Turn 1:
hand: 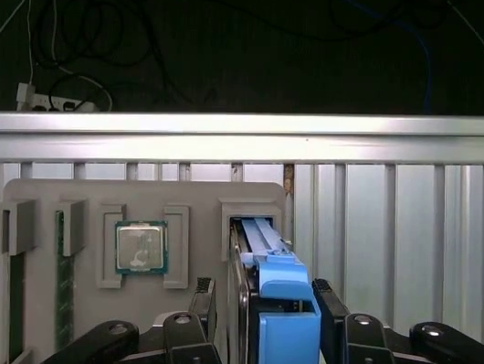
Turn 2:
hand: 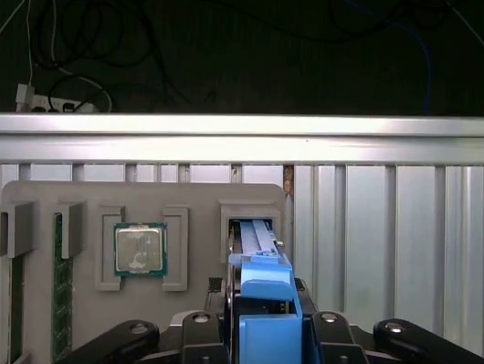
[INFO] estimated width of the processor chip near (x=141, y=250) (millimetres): 37
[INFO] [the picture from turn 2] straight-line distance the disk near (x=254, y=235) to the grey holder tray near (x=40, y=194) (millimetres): 167
